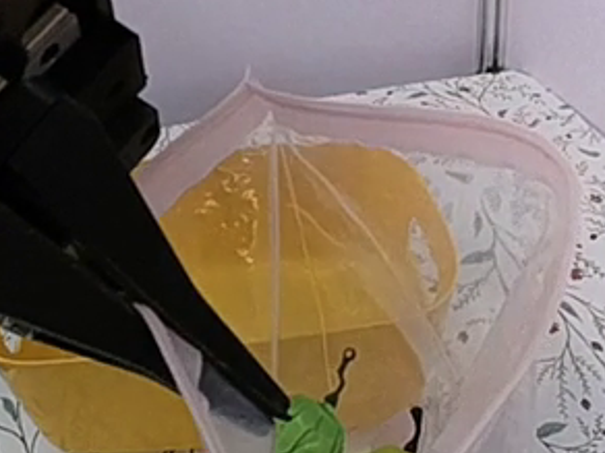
Seen from the camera, point (x=160, y=280) lies at a depth of 13.9 centimeters.
The range from the camera to point (x=187, y=106) is 88.8 centimeters.
From the look of it, point (x=210, y=367) is 14.5 centimeters from the camera.
In this image, the depth of point (x=19, y=100) is roughly 13.4 centimeters.
The camera's distance to point (x=253, y=44) comes out to 87.0 centimeters.
In this image, the depth of point (x=152, y=263) is roughly 13.9 centimeters.
From where the picture was taken, point (x=3, y=201) is about 13.5 centimeters away.
